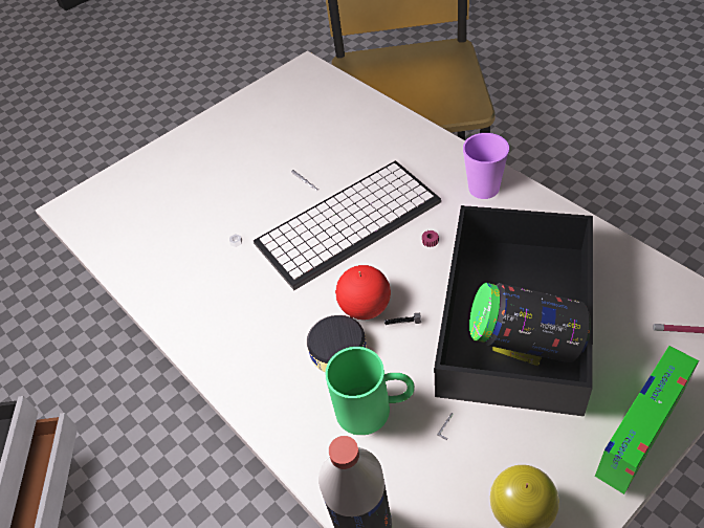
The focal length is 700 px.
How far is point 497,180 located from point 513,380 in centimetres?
40.2

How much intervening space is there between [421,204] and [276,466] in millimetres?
501

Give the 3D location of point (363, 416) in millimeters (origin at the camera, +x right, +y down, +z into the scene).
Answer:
(14, 196, 906)

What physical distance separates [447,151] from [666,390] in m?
0.609

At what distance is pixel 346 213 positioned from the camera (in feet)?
3.920

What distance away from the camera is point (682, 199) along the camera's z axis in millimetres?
2258

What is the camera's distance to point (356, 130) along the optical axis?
1360 millimetres

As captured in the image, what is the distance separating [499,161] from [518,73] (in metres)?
1.805

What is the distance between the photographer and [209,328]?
1.091 metres

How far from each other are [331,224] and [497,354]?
14.19 inches

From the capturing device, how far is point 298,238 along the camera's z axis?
1.169 metres

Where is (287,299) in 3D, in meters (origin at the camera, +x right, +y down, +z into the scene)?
(-0.101, 0.055, 1.111)

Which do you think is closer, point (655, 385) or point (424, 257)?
point (655, 385)

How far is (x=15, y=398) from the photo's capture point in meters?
2.052

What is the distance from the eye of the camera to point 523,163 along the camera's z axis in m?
2.446

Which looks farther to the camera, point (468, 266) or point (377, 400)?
point (468, 266)

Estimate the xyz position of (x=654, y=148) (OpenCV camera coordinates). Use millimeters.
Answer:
(1058, -405, 2426)

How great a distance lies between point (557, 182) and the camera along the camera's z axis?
2369mm

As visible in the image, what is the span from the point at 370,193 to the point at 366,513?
612 mm

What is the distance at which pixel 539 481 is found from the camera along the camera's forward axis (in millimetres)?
805
